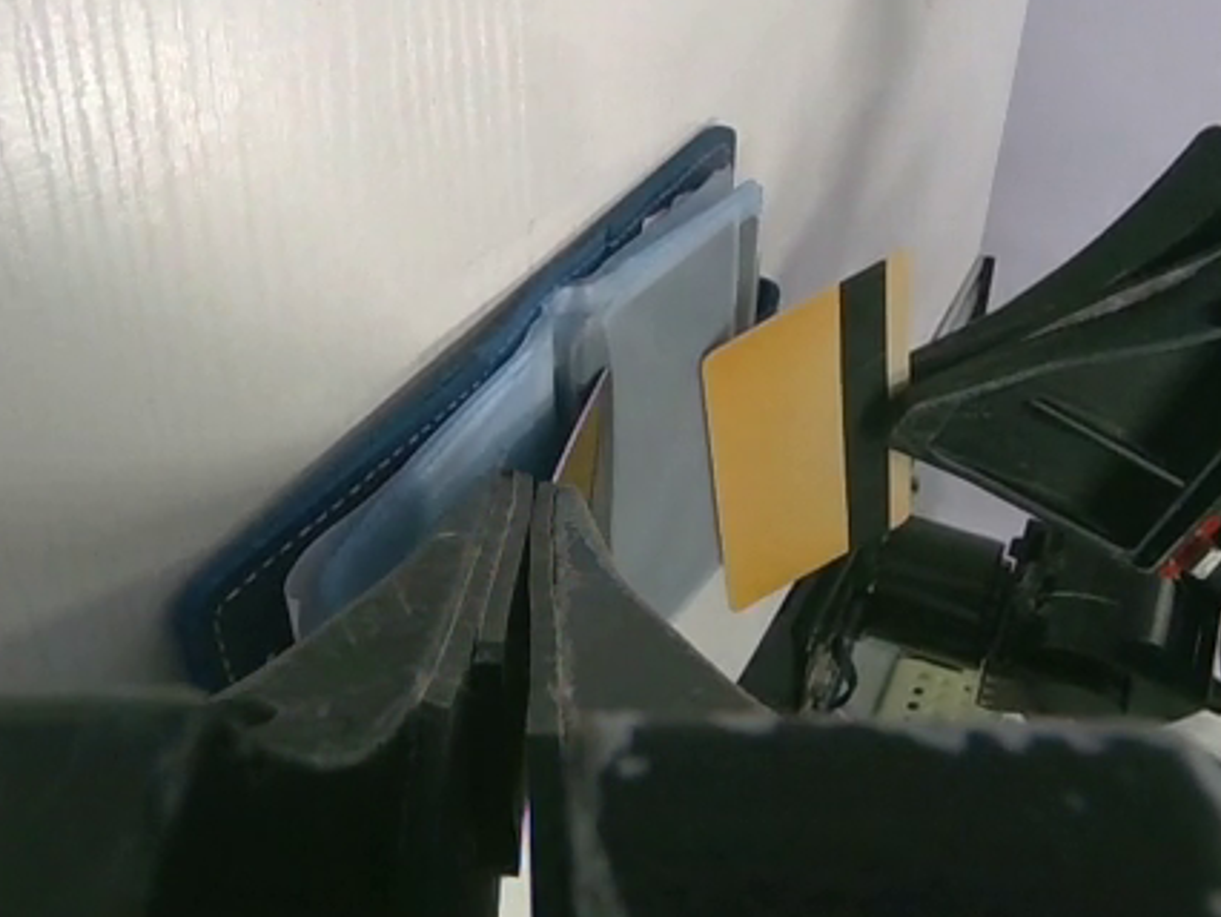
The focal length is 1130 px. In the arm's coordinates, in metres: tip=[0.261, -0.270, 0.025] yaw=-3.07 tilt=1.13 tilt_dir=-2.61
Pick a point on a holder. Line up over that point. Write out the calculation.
Holder: pixel (414, 451)
Where the gripper would land: (403, 454)
Gap right in the picture ≈ -0.005 m
Gap up in the picture ≈ 0.004 m
Picture right, in the arm's axes = (cos(yaw), sin(yaw)) = (cos(-3.07), sin(-3.07)) = (-0.997, -0.072)
Picture up, in the arm's axes = (-sin(yaw), cos(yaw)) = (0.072, -0.997)
Move = gap right × picture right + gap up × picture up = -0.005 × (-0.997, -0.072) + 0.004 × (0.072, -0.997) = (0.005, -0.004) m
New position = tip + move = (0.261, -0.270) + (0.005, -0.004) = (0.266, -0.274) m
Distance to move = √(0.005² + (-0.004)²) = 0.006 m
Lined up already (within 0.02 m)? 0.006 < 0.02, so yes
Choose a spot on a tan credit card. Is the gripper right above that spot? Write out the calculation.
Tan credit card: pixel (801, 451)
Where the gripper would land: (403, 454)
Gap right in the picture ≈ 0.107 m
Gap up in the picture ≈ -0.049 m
Picture right, in the arm's axes = (cos(yaw), sin(yaw)) = (cos(-3.07), sin(-3.07)) = (-0.997, -0.072)
Picture up, in the arm's axes = (-sin(yaw), cos(yaw)) = (0.072, -0.997)
Move = gap right × picture right + gap up × picture up = 0.107 × (-0.997, -0.072) + (-0.049) × (0.072, -0.997) = (-0.110, 0.041) m
New position = tip + move = (0.261, -0.270) + (-0.110, 0.041) = (0.151, -0.229) m
Distance to move = √((-0.110)² + 0.041²) = 0.117 m
Lined up (within 0.02 m)? 0.117 ≥ 0.02, so no
